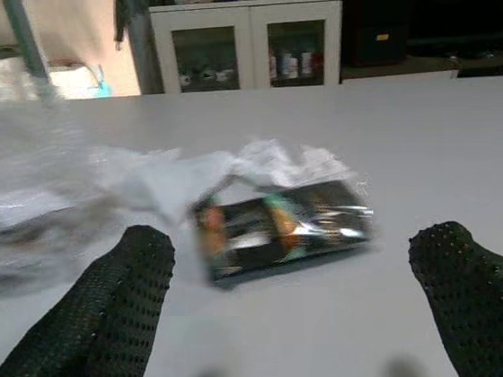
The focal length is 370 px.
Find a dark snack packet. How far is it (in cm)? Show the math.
Location: (286, 226)
Endpoints: (200, 242), (362, 203)
Size in pixels = √((362 - 200)² + (242 - 203)²) = 167 px
Real size ≈ 10.1 cm
Distance = focal length × real size / size in pixels = 370 × 10.1 / 167 = 22.4 cm
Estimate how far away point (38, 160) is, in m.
0.22
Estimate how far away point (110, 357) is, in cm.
6.5
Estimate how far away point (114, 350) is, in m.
0.07
